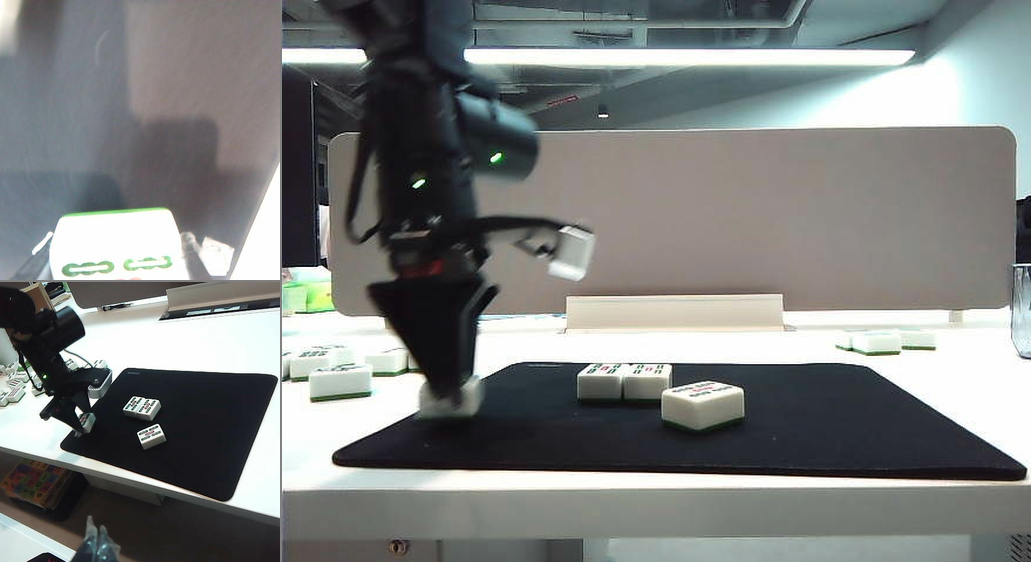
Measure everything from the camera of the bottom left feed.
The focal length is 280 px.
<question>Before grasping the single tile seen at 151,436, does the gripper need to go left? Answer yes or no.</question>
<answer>No</answer>
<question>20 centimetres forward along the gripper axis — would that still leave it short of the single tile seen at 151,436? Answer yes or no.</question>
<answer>Yes</answer>
